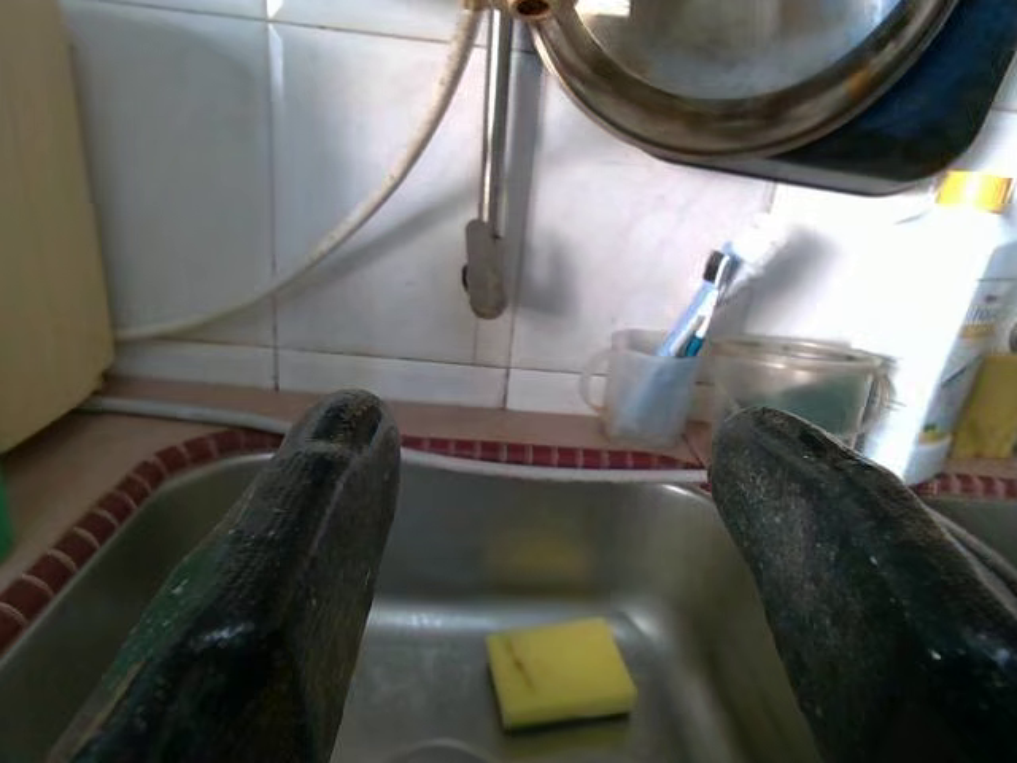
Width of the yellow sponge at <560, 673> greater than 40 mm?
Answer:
Yes
